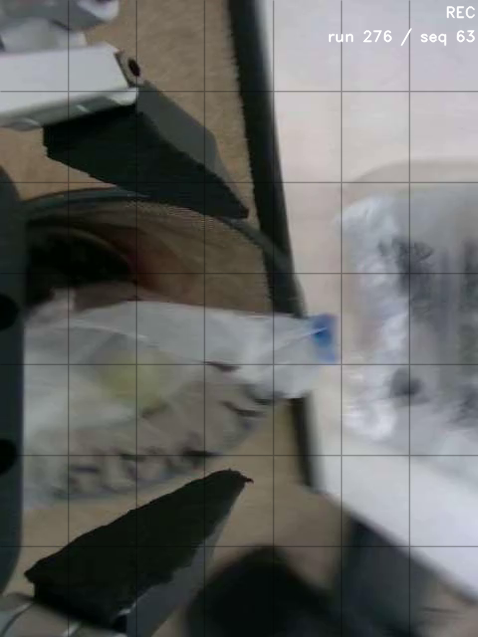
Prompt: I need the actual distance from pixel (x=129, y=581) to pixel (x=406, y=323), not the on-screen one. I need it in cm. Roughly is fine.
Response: Approx. 37 cm.

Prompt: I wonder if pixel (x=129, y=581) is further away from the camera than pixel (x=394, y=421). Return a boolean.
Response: False

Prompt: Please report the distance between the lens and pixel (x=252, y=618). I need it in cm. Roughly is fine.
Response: Approx. 66 cm.

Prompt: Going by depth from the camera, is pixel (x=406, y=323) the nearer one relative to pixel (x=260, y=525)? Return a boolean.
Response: True

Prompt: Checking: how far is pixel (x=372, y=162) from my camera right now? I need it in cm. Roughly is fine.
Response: Approx. 38 cm.

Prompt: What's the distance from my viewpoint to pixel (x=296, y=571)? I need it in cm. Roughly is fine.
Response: Approx. 73 cm.

